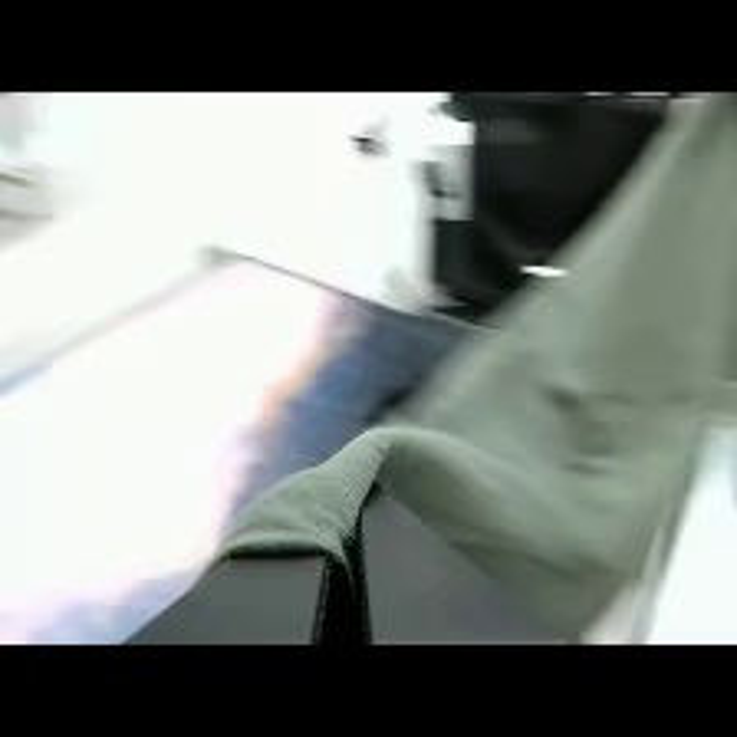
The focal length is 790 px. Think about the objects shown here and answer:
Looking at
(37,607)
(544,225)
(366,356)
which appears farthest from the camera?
(544,225)

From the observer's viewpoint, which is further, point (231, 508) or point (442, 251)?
point (442, 251)

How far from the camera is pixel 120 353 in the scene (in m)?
1.236

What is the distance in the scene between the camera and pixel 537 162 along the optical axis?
1697 mm

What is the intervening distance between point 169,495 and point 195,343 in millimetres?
339

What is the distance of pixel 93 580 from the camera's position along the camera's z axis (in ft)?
2.913

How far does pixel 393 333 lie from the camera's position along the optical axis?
52.49 inches

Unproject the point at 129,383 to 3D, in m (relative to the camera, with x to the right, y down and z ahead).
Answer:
(-0.318, 0.003, 1.177)

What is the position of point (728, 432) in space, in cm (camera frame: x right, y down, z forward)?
(58.2, 7.8, 119.4)

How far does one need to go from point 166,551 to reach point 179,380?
1.094ft

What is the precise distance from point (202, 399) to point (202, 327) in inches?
7.72

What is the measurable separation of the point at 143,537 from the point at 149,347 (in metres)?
0.402

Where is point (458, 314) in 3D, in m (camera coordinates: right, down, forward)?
(0.283, -0.165, 1.938)

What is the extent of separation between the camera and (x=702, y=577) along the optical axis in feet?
3.112

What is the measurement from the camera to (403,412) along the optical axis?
1154 mm

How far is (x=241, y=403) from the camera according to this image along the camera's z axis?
116.2 centimetres

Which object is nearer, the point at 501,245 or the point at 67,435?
the point at 67,435

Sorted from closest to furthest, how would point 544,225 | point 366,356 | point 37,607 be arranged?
1. point 37,607
2. point 366,356
3. point 544,225

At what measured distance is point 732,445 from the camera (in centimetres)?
116.6

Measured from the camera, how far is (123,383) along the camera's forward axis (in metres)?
1.175

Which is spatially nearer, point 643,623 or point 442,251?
point 643,623

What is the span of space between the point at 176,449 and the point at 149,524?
0.450 feet

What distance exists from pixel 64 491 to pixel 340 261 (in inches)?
59.57
